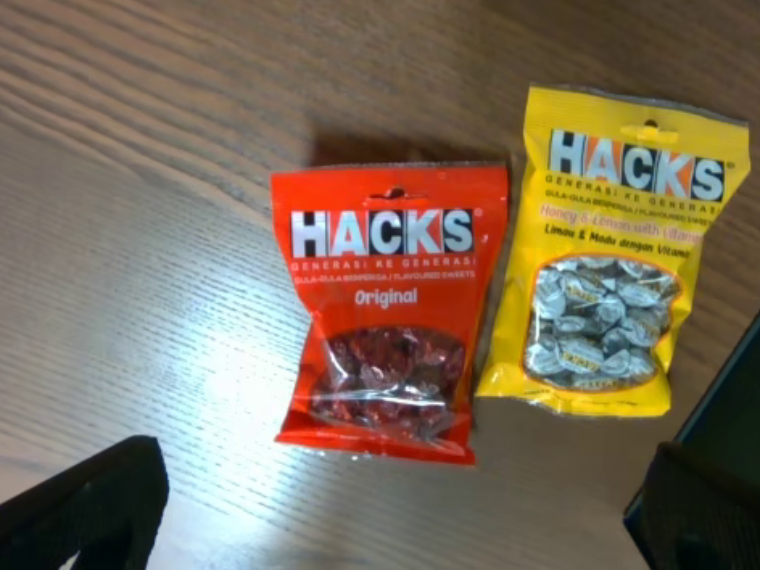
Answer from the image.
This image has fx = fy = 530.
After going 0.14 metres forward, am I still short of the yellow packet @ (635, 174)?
Yes.
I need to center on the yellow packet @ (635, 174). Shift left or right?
right
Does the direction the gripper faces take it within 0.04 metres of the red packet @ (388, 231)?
Yes.
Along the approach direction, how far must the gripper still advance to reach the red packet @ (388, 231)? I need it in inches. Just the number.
6.6
